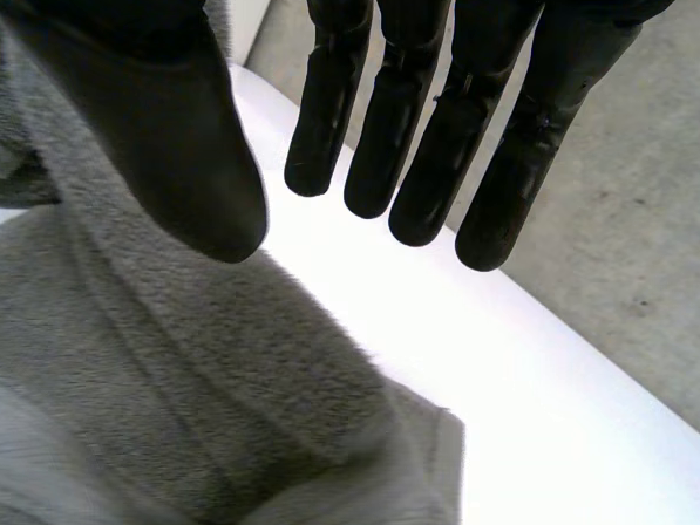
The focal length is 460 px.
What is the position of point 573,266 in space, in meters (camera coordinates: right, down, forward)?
(0.284, 0.005, 0.586)

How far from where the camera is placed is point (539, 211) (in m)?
0.61

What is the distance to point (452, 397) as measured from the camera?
0.37 metres

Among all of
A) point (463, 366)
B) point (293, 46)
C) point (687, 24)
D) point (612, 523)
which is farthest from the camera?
point (293, 46)

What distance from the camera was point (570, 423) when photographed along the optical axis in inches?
16.27

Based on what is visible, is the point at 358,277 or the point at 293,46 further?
the point at 293,46

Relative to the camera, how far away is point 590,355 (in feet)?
1.79

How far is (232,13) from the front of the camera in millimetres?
807

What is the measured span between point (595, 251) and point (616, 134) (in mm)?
142

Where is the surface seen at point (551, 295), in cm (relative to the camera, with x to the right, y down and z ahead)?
(26.3, 4.4, 60.4)

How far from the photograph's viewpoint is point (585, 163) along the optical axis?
0.57m

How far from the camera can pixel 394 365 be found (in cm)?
36.9

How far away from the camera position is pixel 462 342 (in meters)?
0.44

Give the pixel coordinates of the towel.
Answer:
(185, 382)

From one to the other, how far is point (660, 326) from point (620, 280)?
0.216 ft

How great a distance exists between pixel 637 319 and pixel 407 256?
287 millimetres

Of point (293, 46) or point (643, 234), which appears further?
point (293, 46)

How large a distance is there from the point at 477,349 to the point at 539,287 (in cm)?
22.0
